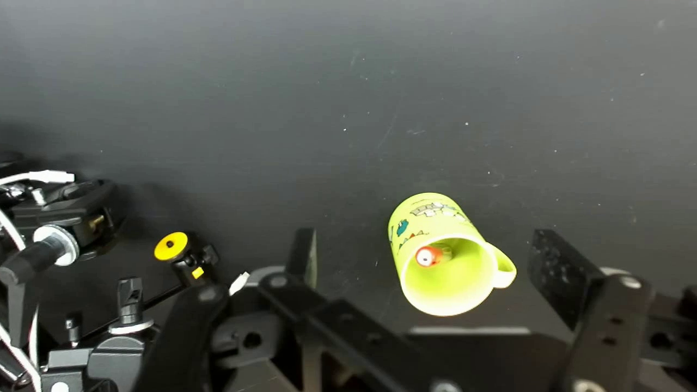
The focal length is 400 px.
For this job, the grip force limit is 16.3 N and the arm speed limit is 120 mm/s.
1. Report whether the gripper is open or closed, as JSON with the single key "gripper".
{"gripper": "open"}
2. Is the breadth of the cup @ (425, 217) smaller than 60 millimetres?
no
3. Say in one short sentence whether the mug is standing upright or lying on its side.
The mug is lying on its side.
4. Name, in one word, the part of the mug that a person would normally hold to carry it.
Handle
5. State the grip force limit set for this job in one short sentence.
The grip force limit is 16.3 N.
